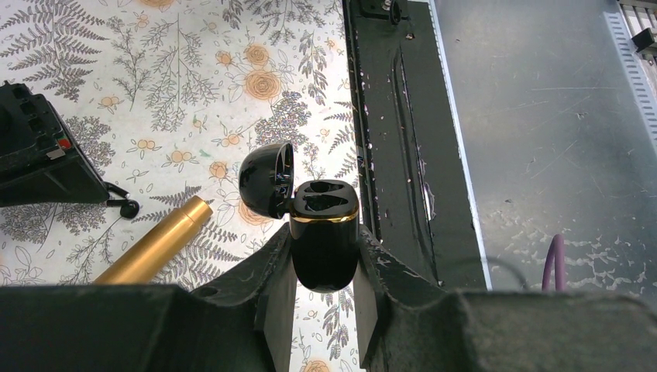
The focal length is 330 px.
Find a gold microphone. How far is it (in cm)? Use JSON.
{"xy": [142, 261], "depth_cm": 28.4}
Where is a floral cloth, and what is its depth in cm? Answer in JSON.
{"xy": [181, 81], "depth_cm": 37.1}
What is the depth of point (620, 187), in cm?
46.7
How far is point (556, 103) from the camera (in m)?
0.49
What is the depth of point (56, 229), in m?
0.30
